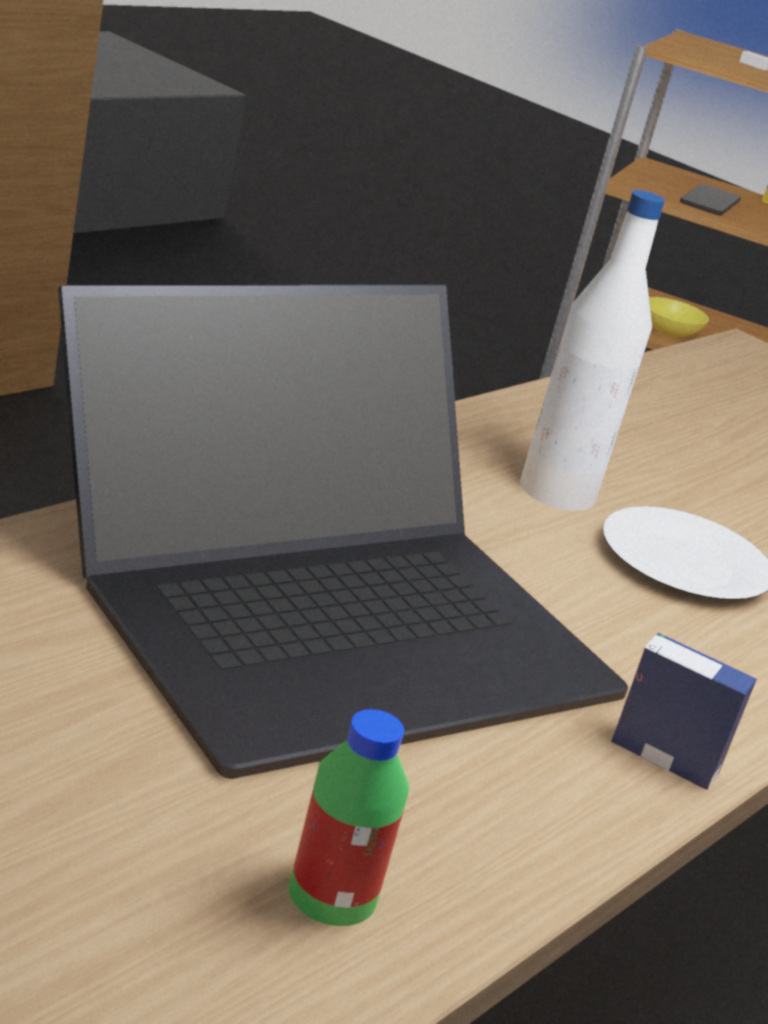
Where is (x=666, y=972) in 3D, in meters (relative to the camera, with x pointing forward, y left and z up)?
(1.899, -0.352, -0.574)

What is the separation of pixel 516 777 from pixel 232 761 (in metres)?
0.205

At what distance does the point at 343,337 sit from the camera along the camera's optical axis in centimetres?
127.5

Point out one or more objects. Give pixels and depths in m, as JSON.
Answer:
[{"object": "plate", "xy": [688, 552], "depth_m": 1.425}, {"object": "box", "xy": [683, 710], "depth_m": 1.087}]

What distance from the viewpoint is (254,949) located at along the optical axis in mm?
863

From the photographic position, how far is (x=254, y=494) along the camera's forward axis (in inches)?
48.26

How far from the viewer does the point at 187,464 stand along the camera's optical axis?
1.193m

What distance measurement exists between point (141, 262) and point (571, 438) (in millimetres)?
2454

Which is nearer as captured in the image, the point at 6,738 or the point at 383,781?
the point at 383,781

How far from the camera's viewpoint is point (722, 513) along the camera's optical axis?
1.529 meters

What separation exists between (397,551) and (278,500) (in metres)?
0.116

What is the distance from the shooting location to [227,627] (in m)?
1.124

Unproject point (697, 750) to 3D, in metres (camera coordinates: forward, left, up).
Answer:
(1.092, -0.225, -0.171)

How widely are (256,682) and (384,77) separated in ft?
17.840

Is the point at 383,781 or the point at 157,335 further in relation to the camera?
the point at 157,335

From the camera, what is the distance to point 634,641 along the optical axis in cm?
126.5

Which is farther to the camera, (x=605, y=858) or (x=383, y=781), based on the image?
(x=605, y=858)

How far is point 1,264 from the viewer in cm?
274.4
